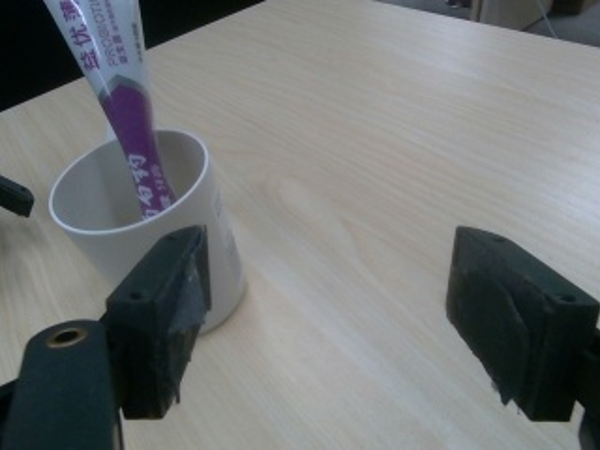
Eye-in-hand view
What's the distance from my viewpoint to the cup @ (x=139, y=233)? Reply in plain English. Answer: 17.1 cm, roughly.
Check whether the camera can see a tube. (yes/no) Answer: Yes.
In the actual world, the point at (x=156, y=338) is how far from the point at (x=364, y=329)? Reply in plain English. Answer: They're about 17.6 cm apart.
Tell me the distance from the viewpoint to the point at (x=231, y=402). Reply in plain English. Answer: Estimated at 20.9 cm.
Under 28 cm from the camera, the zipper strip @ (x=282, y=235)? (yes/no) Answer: I can't find the zipper strip in this picture.
